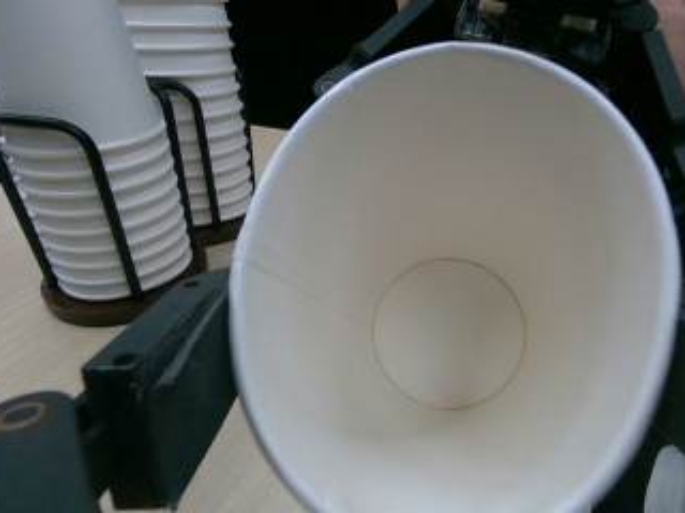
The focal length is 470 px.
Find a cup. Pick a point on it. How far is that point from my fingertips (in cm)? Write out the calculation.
Where the fingertips would meet: at (431, 286), depth ≈ 11.4 cm
Cup: at (452, 321), depth ≈ 13.4 cm
Ahead = object depth − fingertip depth = 13.4 − 11.4 = 2.0 cm
Right of the fingertips ≈ 0.8 cm
Down from the fingertips ≈ 1.1 cm
Total distance = √(ahead² + right² + down²) = √(2.0² + 0.8² + 1.1²) = 2.4 cm
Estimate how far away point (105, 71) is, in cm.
22.8
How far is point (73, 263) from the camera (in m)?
0.258
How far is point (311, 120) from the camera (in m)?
0.089
